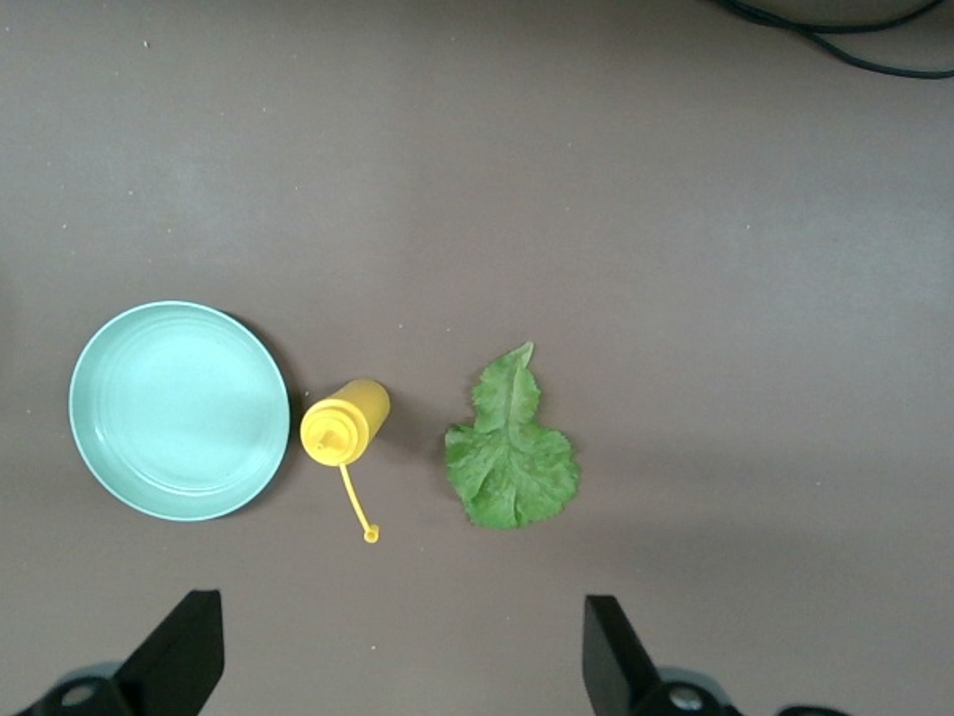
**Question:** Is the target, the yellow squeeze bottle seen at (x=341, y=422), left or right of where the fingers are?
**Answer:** Left.

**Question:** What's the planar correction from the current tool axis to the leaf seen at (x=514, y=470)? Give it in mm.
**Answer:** Right by 74 mm, down by 63 mm.

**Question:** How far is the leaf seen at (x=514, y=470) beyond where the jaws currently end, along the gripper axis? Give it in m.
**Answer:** 0.390 m.

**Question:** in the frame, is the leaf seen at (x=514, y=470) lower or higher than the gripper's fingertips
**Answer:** Higher.

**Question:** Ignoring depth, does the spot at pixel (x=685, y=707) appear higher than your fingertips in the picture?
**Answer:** No.

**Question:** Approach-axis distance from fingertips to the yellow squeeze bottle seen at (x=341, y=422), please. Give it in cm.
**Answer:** 25.1 cm.

